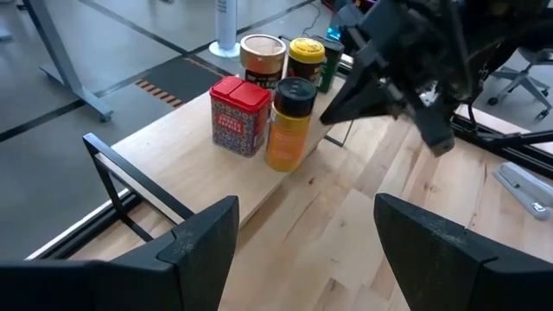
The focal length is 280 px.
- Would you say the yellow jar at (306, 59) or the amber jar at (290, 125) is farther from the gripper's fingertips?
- The yellow jar
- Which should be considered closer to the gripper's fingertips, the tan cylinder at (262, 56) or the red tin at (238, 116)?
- The red tin
